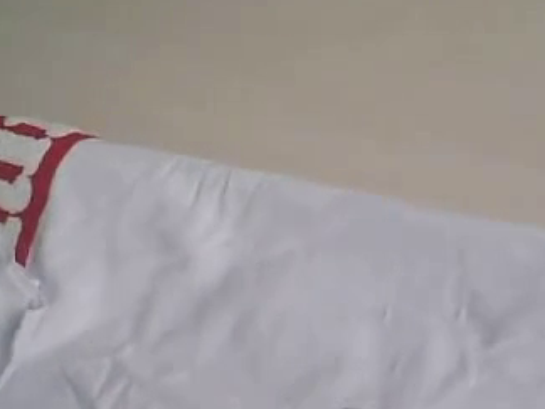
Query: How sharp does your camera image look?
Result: It's rather soft and slightly blurry, with little fine detail.
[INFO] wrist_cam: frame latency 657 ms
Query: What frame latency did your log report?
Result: 657 ms
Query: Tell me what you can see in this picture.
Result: A wrinkled white cloth, with a red and off-white patterned part at the left, lies on a plain beige surface.
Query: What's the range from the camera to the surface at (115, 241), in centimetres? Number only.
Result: 45.1
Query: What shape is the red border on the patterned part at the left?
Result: A curved band
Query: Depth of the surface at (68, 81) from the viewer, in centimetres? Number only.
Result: 55.0
